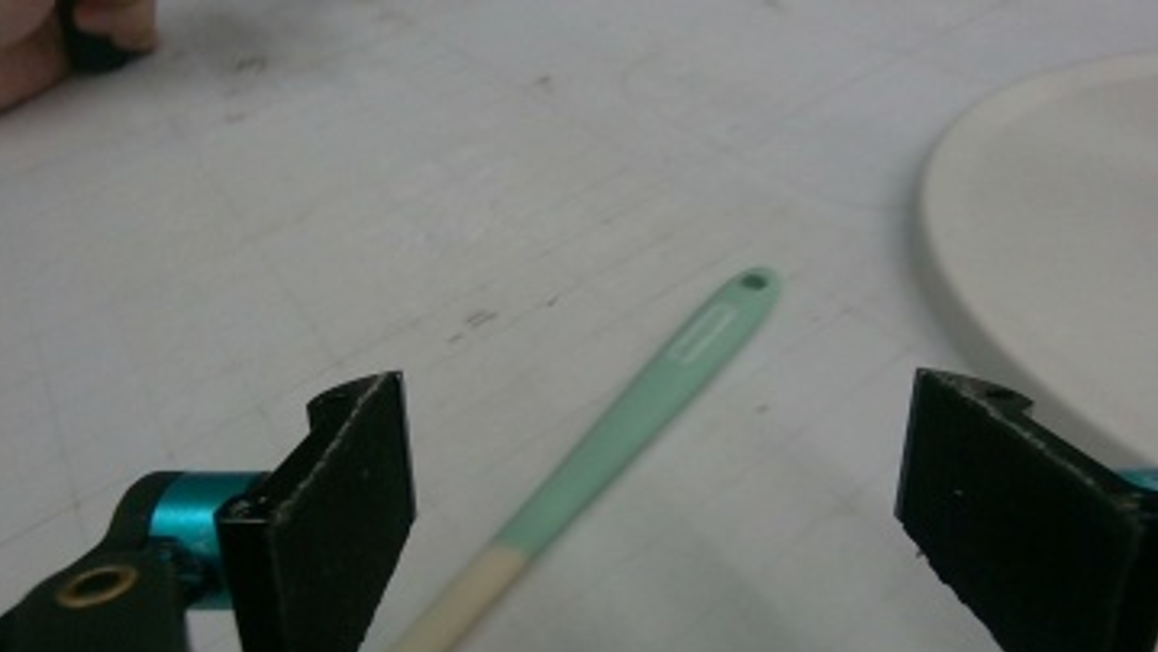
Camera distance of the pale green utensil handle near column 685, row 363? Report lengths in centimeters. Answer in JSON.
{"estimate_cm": 18.5}
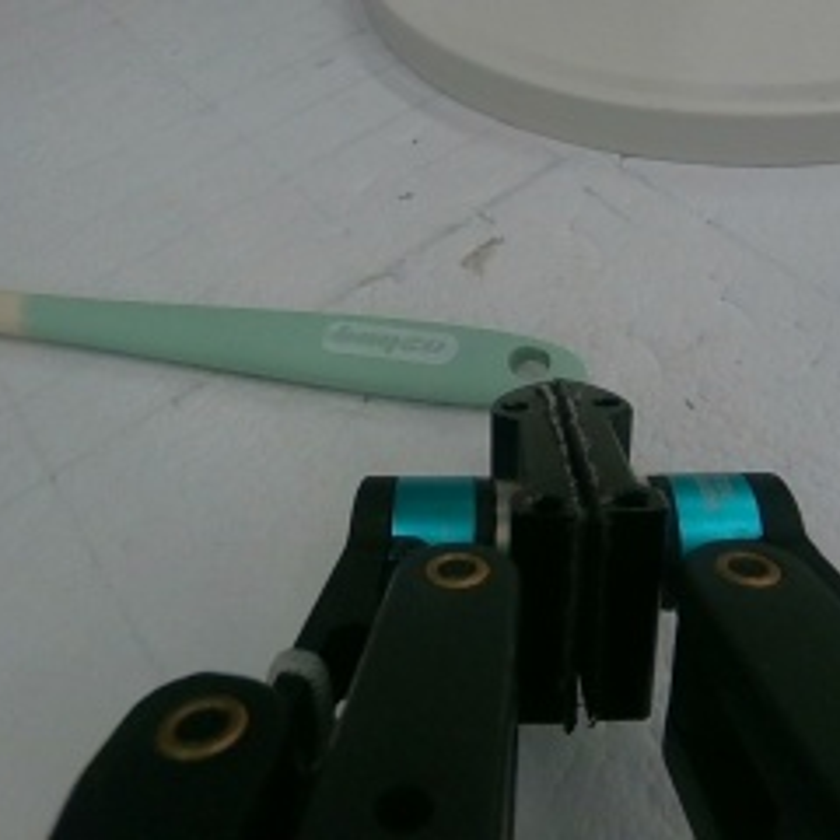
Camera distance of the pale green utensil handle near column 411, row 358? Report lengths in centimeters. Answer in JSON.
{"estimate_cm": 13.2}
